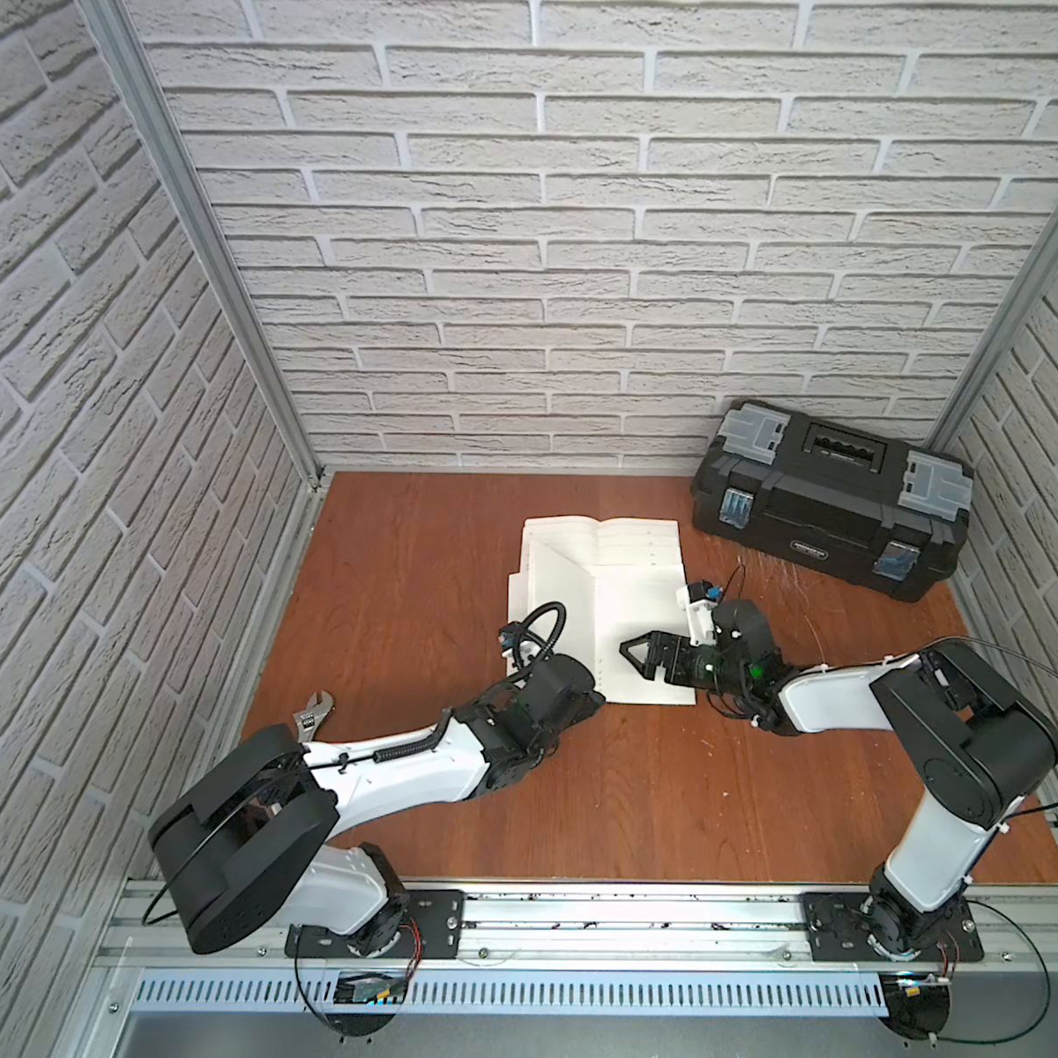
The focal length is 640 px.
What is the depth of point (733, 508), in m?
1.034
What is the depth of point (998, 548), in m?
1.040
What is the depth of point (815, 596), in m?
1.062
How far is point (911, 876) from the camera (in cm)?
63.1
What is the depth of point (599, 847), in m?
0.814
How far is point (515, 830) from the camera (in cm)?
82.8
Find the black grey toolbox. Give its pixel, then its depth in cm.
(880, 516), 94.6 cm
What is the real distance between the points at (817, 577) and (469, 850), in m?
0.686
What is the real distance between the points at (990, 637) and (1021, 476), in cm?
27.3
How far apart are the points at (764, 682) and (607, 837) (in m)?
0.289
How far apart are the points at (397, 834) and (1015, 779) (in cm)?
68.6
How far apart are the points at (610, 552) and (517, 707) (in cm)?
46.7
